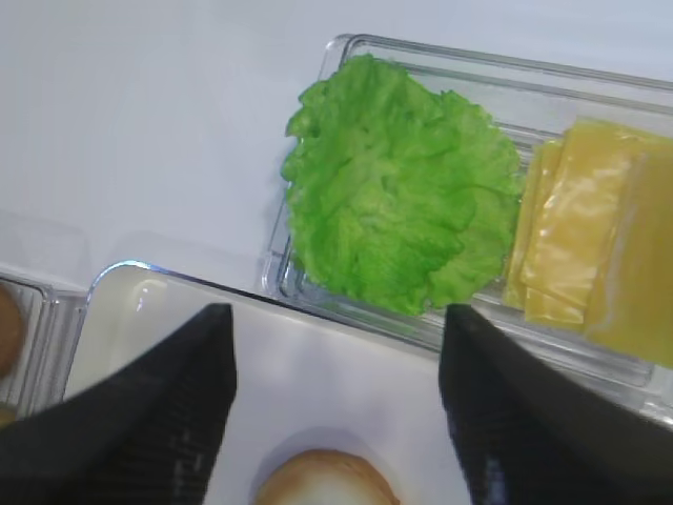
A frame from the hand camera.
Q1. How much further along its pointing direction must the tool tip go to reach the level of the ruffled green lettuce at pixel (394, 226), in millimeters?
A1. 132 millimeters

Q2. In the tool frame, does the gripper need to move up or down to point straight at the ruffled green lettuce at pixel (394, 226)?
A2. down

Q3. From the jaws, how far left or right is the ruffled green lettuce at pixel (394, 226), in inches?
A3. 1.1 inches to the right

